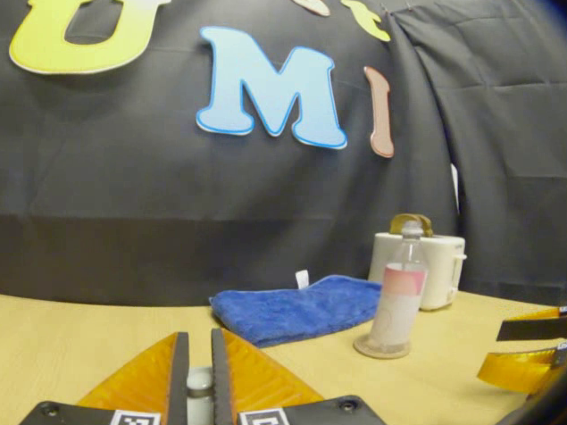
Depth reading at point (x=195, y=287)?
I'd say 53.0 cm.
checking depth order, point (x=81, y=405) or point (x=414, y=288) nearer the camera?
The nearer one is point (x=81, y=405).
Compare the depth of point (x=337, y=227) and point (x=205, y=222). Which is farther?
I think point (x=337, y=227).
